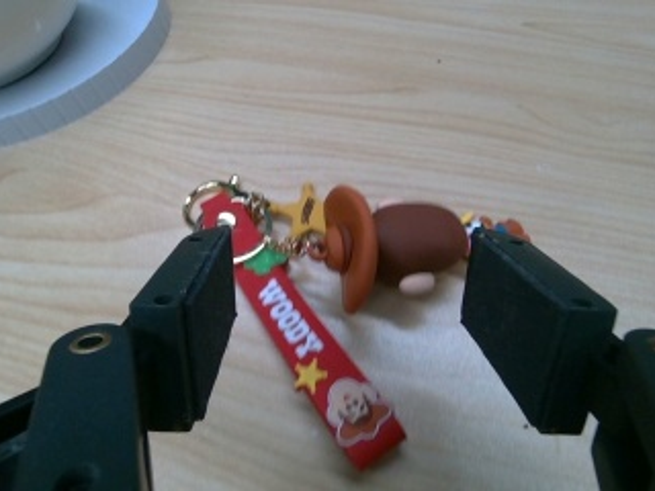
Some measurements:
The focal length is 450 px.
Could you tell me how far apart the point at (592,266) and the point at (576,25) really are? approx. 14.3 centimeters
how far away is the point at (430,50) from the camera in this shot approx. 22.4 centimeters
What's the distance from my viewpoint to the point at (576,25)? approx. 22.6 centimeters
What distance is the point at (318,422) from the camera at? approx. 13.3 centimeters
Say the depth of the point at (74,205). approx. 18.7 centimeters
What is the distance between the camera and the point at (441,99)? approx. 20.4 centimeters
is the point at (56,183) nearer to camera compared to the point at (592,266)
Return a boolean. false
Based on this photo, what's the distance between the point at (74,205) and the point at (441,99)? approx. 16.9 centimeters
